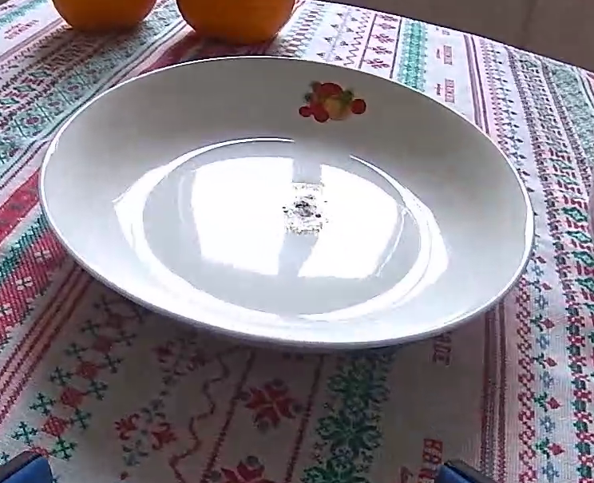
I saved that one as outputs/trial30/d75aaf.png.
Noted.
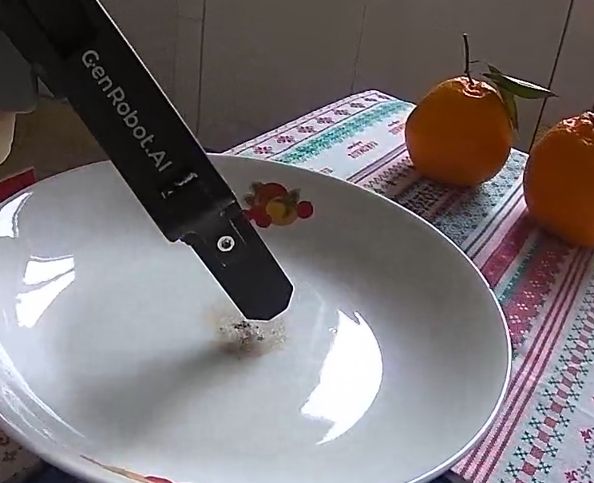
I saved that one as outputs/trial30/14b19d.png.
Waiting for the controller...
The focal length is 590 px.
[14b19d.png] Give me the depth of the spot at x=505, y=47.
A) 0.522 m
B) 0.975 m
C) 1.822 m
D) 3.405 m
B)

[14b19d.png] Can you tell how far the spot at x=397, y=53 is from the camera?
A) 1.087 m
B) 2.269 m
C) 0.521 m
A)

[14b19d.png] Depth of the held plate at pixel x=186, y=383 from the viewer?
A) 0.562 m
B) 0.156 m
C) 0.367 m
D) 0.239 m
B)

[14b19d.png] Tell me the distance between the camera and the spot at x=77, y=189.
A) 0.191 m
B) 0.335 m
A)

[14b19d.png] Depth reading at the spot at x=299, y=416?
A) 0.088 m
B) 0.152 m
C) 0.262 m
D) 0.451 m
B)

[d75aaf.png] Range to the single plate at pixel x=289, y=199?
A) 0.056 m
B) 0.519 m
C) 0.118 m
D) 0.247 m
D)

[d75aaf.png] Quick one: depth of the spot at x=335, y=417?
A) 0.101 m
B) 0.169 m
B)

